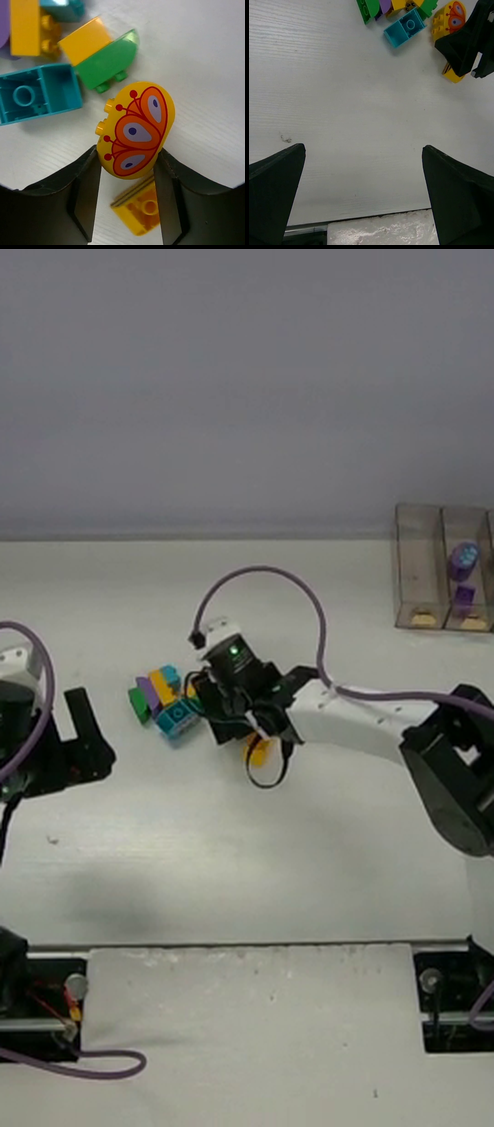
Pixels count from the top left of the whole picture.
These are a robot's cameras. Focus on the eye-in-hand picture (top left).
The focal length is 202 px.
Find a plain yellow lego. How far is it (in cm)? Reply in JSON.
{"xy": [141, 212], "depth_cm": 16.1}
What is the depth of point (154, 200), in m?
0.158
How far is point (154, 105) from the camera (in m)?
0.118
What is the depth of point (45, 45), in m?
0.132
